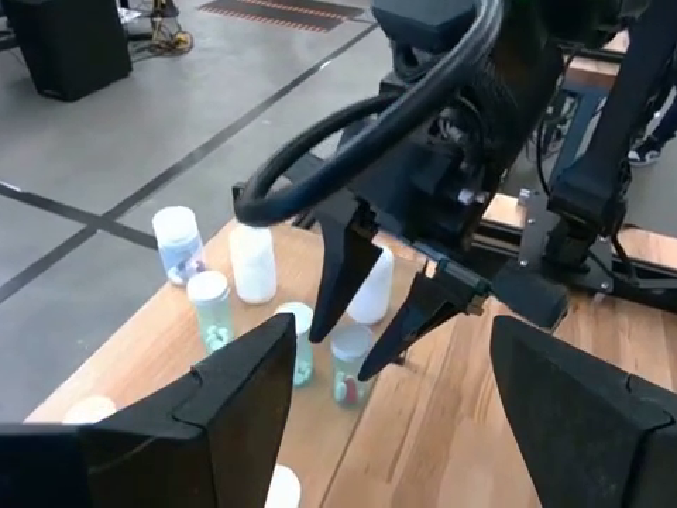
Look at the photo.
distance camera the spot at (14, 110)
Approx. 2.88 meters.
Of the spot at (360, 346) and the spot at (639, 182), which lies nearer to the camera?
The spot at (360, 346).
When you look at this photo, can you tell me which of the two, the spot at (581, 322) or the spot at (676, 154), is positioned farther away from the camera that took it?
The spot at (676, 154).
How far is it from the spot at (123, 395) over to the spot at (676, 154)?
Approx. 3.22 meters.
How far back from the lens is the spot at (14, 103)?
Approx. 2.96 meters.
